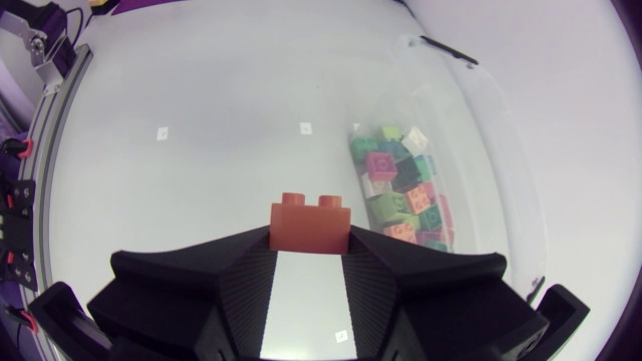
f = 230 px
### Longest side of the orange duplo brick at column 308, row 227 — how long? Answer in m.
0.029

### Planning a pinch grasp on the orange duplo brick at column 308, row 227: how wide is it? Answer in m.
0.018

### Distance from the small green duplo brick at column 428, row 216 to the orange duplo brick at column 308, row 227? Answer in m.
0.134

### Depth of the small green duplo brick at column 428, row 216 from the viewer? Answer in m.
0.169

